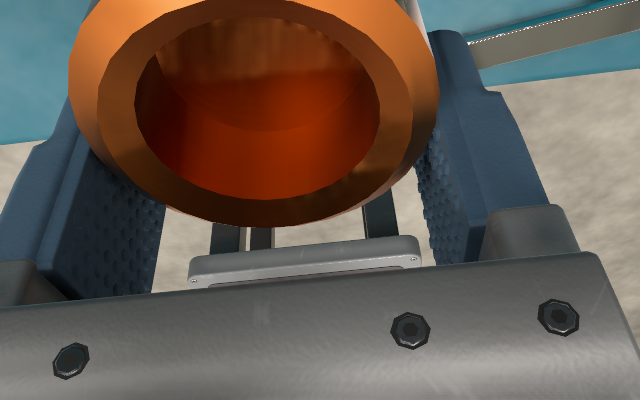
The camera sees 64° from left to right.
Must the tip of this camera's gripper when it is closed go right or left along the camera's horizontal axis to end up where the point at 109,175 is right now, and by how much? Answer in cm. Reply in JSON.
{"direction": "left", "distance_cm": 3.4}

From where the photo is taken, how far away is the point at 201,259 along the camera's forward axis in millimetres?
416

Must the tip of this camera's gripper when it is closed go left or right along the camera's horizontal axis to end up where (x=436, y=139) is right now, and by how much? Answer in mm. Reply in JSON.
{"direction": "right", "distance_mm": 33}

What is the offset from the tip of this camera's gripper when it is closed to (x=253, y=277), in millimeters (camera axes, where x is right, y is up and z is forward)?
(-43, -84, 283)

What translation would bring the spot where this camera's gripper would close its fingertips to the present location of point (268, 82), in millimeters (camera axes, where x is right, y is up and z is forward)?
(-1, 5, -12)

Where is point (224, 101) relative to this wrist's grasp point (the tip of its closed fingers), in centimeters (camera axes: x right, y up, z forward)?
(-1.2, 0.2, -0.8)

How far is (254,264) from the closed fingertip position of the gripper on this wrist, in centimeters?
29.0

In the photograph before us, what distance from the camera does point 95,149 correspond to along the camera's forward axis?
10.0cm

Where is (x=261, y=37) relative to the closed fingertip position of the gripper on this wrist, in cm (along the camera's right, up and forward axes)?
(-0.2, 1.3, -2.1)

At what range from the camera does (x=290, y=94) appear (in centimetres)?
12.1

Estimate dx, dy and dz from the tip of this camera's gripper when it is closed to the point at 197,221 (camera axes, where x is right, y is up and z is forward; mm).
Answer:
(-434, -100, 1733)

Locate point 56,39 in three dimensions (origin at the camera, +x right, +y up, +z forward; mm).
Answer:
(-184, 112, 359)

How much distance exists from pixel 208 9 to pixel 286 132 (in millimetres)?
54

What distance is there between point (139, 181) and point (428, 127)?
0.192ft

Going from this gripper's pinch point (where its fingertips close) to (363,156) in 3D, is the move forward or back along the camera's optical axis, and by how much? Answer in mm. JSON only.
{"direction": "back", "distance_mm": 22}

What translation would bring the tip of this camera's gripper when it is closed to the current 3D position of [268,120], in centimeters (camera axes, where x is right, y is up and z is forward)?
(-0.2, -0.2, -0.3)

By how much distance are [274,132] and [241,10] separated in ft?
0.173

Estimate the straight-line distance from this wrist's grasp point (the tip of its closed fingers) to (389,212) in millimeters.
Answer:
321

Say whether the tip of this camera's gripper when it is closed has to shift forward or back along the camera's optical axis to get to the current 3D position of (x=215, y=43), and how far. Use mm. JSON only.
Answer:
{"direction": "back", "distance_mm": 20}

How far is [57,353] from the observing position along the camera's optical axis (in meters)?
0.066
